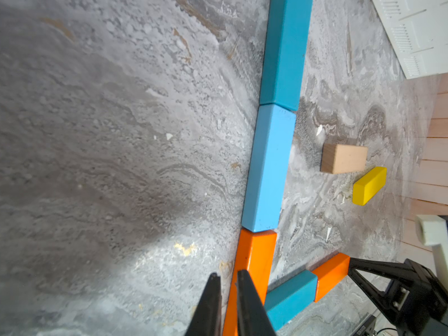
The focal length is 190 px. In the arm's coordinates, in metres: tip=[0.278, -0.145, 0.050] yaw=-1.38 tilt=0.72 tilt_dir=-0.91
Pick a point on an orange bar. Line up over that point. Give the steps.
Orange bar: at (255, 244)
Going straight down, the gripper lands at: (195, 246)
Error right in the image ~ 0.041 m
Error up in the image ~ -0.007 m
Image right, in the arm's axes = (cos(yaw), sin(yaw)) = (cos(-1.38), sin(-1.38)) = (0.190, -0.982)
Image up, in the arm's axes = (-sin(yaw), cos(yaw)) = (0.982, 0.190)
Move = error right * image right + error up * image up = 0.041 * (0.190, -0.982) + (-0.007) * (0.982, 0.190) = (0.001, -0.042) m
Target = tip + move = (0.278, -0.145) + (0.001, -0.042) = (0.279, -0.187) m
Distance to move = sqrt(0.001**2 + (-0.042)**2) = 0.042 m
Lined up to begin with (within 0.02 m)? 0.042 >= 0.02, so no
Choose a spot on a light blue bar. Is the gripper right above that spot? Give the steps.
Light blue bar: at (276, 119)
Going straight down, the gripper lands at: (195, 246)
Error right in the image ~ 0.057 m
Error up in the image ~ 0.078 m
Image right, in the arm's axes = (cos(yaw), sin(yaw)) = (cos(-1.38), sin(-1.38)) = (0.190, -0.982)
Image up, in the arm's axes = (-sin(yaw), cos(yaw)) = (0.982, 0.190)
Move = error right * image right + error up * image up = 0.057 * (0.190, -0.982) + 0.078 * (0.982, 0.190) = (0.087, -0.041) m
Target = tip + move = (0.278, -0.145) + (0.087, -0.041) = (0.365, -0.186) m
Distance to move = sqrt(0.087**2 + (-0.041)**2) = 0.096 m
Lined up (within 0.02 m)? 0.096 >= 0.02, so no
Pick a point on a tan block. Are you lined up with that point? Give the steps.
Tan block: at (343, 158)
Going straight down, the gripper lands at: (195, 246)
Error right in the image ~ 0.172 m
Error up in the image ~ 0.045 m
Image right, in the arm's axes = (cos(yaw), sin(yaw)) = (cos(-1.38), sin(-1.38)) = (0.190, -0.982)
Image up, in the arm's axes = (-sin(yaw), cos(yaw)) = (0.982, 0.190)
Move = error right * image right + error up * image up = 0.172 * (0.190, -0.982) + 0.045 * (0.982, 0.190) = (0.077, -0.160) m
Target = tip + move = (0.278, -0.145) + (0.077, -0.160) = (0.355, -0.305) m
Distance to move = sqrt(0.077**2 + (-0.160)**2) = 0.178 m
Lined up (within 0.02 m)? 0.178 >= 0.02, so no
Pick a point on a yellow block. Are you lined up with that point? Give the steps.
Yellow block: at (369, 184)
Going straight down, the gripper lands at: (195, 246)
Error right in the image ~ 0.267 m
Error up in the image ~ 0.004 m
Image right, in the arm's axes = (cos(yaw), sin(yaw)) = (cos(-1.38), sin(-1.38)) = (0.190, -0.982)
Image up, in the arm's axes = (-sin(yaw), cos(yaw)) = (0.982, 0.190)
Move = error right * image right + error up * image up = 0.267 * (0.190, -0.982) + 0.004 * (0.982, 0.190) = (0.055, -0.261) m
Target = tip + move = (0.278, -0.145) + (0.055, -0.261) = (0.333, -0.406) m
Distance to move = sqrt(0.055**2 + (-0.261)**2) = 0.267 m
Lined up (within 0.02 m)? 0.267 >= 0.02, so no
